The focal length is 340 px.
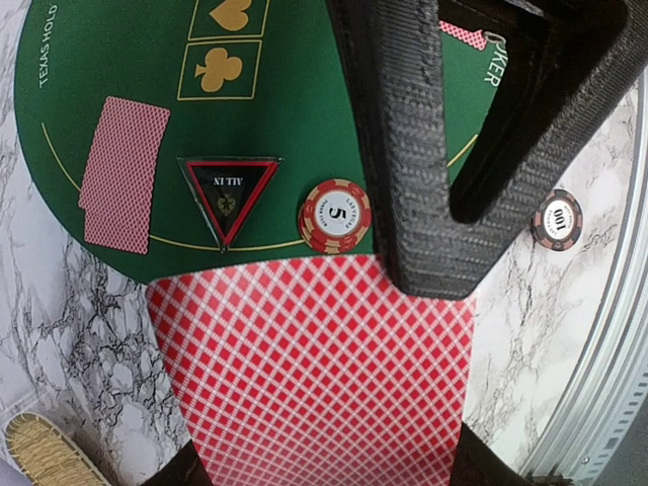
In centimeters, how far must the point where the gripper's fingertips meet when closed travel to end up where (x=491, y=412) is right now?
20.1

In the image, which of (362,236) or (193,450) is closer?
(193,450)

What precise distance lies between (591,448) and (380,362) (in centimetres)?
35.4

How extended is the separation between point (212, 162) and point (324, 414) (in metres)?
0.183

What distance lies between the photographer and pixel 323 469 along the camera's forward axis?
0.067 meters

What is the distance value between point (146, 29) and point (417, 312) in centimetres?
26.9

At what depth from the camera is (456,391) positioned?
66 millimetres

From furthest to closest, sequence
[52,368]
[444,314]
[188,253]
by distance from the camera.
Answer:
1. [52,368]
2. [188,253]
3. [444,314]

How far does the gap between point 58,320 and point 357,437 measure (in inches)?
11.94

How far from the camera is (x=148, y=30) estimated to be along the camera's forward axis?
0.194 meters

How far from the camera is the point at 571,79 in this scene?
0.140 ft

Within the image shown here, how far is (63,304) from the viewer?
0.232 metres

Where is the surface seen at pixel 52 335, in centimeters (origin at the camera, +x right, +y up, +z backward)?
(-25.9, -8.0, -23.8)

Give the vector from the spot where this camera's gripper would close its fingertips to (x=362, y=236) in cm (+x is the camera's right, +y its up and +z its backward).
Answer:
(1.8, 6.1, -10.9)

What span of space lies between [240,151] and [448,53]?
0.493 ft

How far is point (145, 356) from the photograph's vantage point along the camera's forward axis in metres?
0.234

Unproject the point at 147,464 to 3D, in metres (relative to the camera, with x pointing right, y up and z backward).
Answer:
(-0.178, -0.208, -0.254)

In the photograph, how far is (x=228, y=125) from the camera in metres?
0.203

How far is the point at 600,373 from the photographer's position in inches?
8.74

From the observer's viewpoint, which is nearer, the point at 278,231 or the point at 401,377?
the point at 401,377

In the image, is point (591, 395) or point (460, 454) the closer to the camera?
point (460, 454)

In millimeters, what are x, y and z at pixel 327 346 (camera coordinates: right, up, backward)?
(-1, -18, -62)

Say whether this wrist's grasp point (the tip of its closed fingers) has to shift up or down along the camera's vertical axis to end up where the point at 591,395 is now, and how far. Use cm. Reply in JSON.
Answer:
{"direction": "down", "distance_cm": 7.7}

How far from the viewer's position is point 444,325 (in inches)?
2.49

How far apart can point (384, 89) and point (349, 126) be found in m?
0.168

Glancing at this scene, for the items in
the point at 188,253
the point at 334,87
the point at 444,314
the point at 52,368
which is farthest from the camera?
the point at 52,368

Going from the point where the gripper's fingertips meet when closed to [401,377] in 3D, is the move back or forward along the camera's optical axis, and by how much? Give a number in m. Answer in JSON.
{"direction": "back", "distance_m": 0.029}
